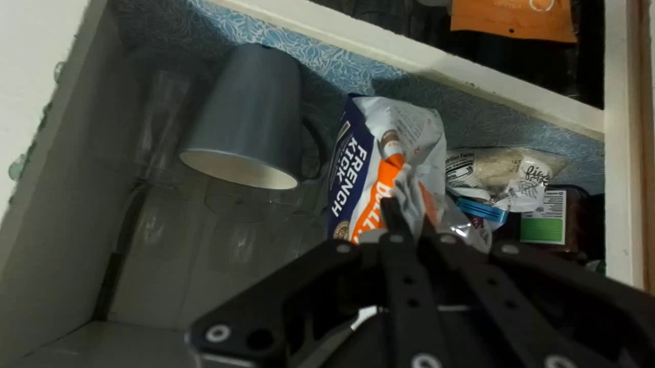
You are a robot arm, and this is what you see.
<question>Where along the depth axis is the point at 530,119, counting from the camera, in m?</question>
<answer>About 0.335 m from the camera.</answer>
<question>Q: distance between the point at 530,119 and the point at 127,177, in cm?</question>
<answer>Around 42.5 cm, point to point.</answer>
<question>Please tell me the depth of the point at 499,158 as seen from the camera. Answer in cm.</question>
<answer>Roughly 39.1 cm from the viewpoint.</answer>
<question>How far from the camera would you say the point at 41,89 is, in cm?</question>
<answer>The point at 41,89 sits about 18.9 cm away.</answer>
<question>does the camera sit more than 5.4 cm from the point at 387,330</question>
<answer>yes</answer>
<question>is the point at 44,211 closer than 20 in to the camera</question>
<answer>yes</answer>
